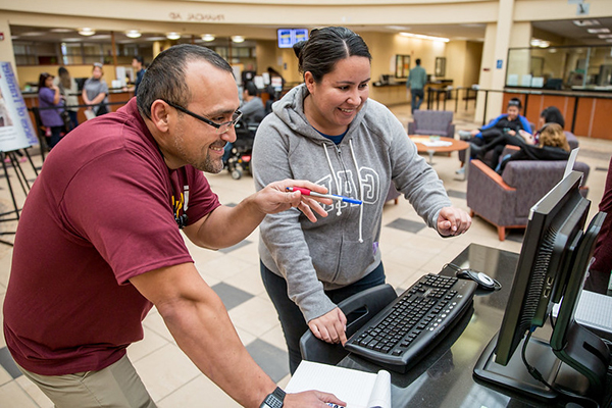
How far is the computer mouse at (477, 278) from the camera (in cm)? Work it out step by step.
Opposite edges: (459, 269), (499, 289)
Real size ≈ 14.9 cm
Apparent size = √((499 − 459)² + (289 − 269)²) = 45 px
Focal length ≈ 450 px
Distance from the camera = focal length × real size ÷ apparent size = 450 × 14.9 ÷ 45 = 149.0 cm
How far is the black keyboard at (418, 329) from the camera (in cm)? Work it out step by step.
Opposite edges: (371, 362), (468, 279)
Real size ≈ 34.9 cm
Apparent size = √((468 − 371)² + (362 − 279)²) = 128 px
Distance from the camera = focal length × real size ÷ apparent size = 450 × 34.9 ÷ 128 = 122.7 cm
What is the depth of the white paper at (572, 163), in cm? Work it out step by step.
Opposite edges: (574, 148), (565, 178)
Real size ≈ 7.5 cm
Apparent size = √((574 − 565)² + (178 − 148)²) = 31 px
Distance from the camera = focal length × real size ÷ apparent size = 450 × 7.5 ÷ 31 = 108.9 cm
